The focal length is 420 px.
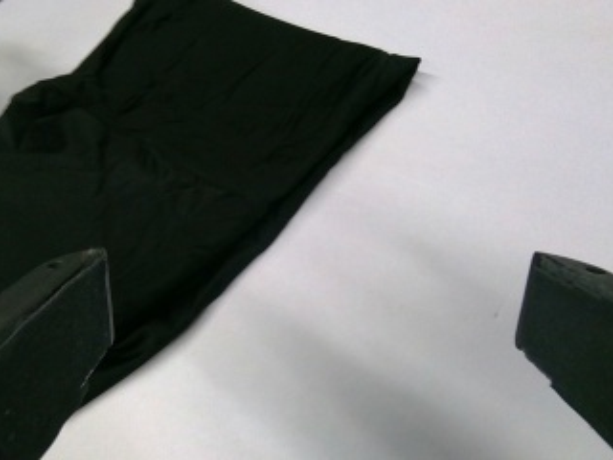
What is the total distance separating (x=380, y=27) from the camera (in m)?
0.29

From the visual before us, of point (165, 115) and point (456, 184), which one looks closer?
point (456, 184)

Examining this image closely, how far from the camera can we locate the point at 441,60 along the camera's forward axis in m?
0.26

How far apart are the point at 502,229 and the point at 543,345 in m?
0.12

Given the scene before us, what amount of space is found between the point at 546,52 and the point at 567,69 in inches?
0.72

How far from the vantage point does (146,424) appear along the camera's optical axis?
161mm

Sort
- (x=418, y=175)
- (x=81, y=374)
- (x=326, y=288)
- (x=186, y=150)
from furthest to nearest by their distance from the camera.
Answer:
(x=186, y=150)
(x=418, y=175)
(x=326, y=288)
(x=81, y=374)

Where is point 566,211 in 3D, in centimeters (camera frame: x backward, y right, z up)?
(-18.5, 10.9, 0.8)

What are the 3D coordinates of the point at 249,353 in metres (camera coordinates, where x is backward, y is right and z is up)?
(-0.171, -0.024, -0.051)

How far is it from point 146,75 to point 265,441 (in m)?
0.26

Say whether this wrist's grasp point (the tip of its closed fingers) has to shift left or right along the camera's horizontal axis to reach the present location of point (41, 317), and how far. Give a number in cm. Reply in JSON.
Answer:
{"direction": "left", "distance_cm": 4.2}

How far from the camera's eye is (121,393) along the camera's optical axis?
17.0 cm

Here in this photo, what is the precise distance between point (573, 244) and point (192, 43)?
27.6 centimetres

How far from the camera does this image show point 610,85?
0.22m

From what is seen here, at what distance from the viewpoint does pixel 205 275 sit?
7.61 inches

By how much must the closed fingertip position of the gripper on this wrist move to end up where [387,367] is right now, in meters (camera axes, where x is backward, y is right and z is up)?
(-0.046, 0.031, -0.045)

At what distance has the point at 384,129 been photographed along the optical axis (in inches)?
9.13

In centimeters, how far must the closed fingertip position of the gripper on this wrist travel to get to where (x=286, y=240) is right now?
8.8

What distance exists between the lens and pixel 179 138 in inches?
9.79

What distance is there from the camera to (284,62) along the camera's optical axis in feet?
0.88

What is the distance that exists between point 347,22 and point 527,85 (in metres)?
0.13

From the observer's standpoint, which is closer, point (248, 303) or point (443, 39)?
point (248, 303)

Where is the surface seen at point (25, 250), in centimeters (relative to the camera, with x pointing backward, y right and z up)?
(-21.5, -15.4, -1.1)

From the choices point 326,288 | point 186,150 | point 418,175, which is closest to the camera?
point 326,288

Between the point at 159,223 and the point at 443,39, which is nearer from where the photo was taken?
the point at 159,223

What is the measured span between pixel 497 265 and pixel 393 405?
7.1cm

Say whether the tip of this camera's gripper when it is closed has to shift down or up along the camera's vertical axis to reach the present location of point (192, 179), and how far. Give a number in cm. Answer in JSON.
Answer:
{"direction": "up", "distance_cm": 3.5}
